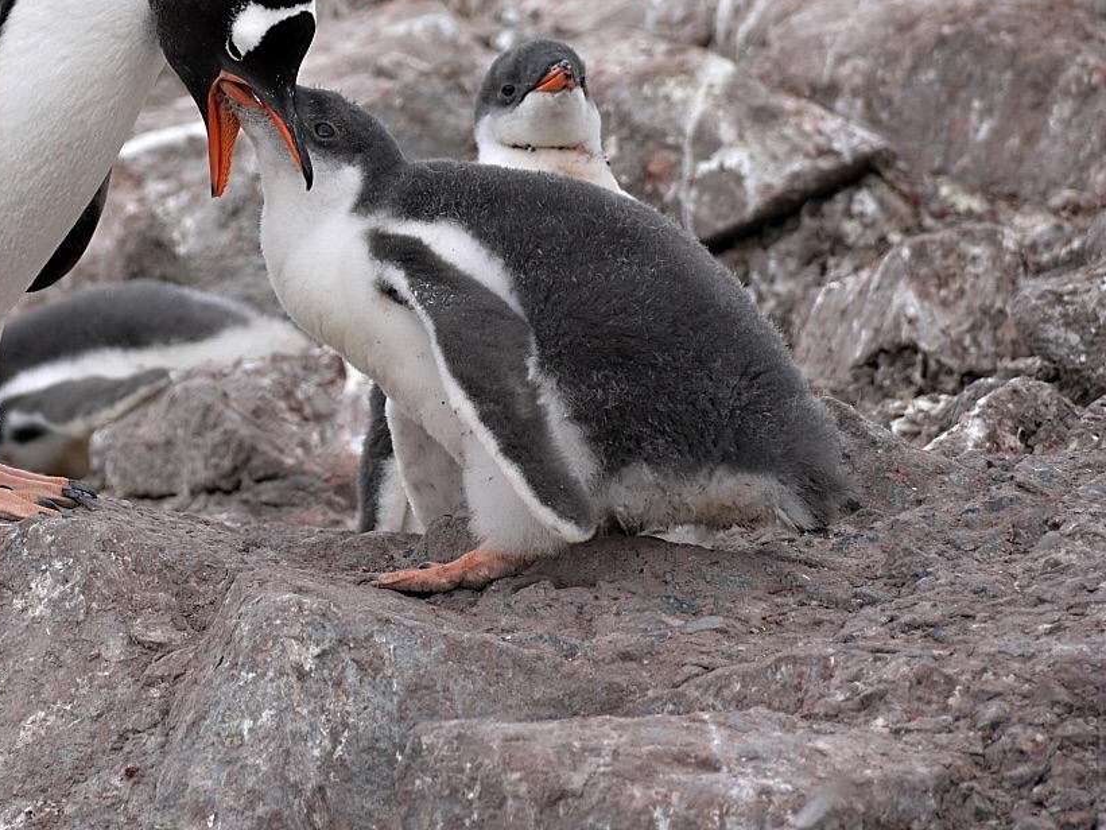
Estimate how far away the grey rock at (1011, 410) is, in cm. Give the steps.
Endpoints: (925, 449), (1079, 412)
Real size: about 32.2 cm
Size in pixels = sqrt((1079 - 925)^2 + (449 - 412)^2) = 158 px
Focal length: about 3860 px
Depth = focal length * real size / size in pixels = 3860 * 32.2 / 158 = 786.7 cm
